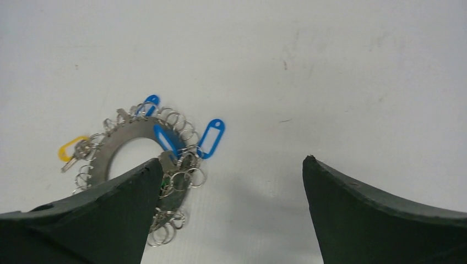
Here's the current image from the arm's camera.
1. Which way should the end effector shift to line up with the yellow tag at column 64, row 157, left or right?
left
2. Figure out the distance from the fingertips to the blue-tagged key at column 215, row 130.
131 mm
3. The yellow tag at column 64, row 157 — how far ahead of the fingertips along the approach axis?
101 mm
